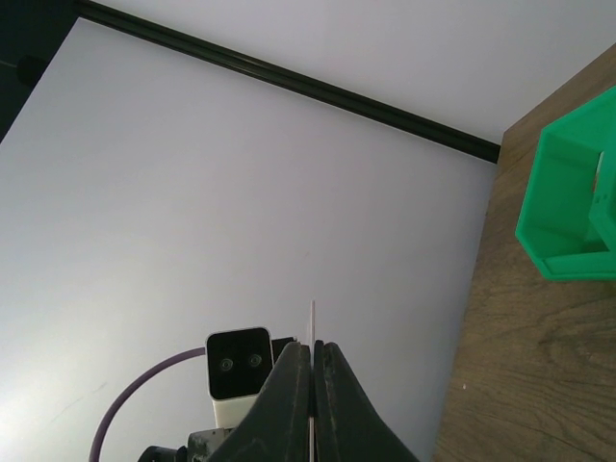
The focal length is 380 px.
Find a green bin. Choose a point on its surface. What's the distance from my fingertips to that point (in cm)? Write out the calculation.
Where the fingertips would meet: pixel (312, 366), depth ≈ 9.5 cm
Green bin: pixel (565, 230), depth ≈ 43.1 cm
Forward = object depth - fingertip depth = 43.1 - 9.5 = 33.6 cm
Right of the fingertips ≈ 29.9 cm
Down from the fingertips ≈ -3.5 cm
Distance = √(forward² + right² + down²) = √(33.6² + 29.9² + (-3.5)²) = 45.1 cm
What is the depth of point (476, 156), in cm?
80.3
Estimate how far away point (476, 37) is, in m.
0.57
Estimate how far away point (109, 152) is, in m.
0.73
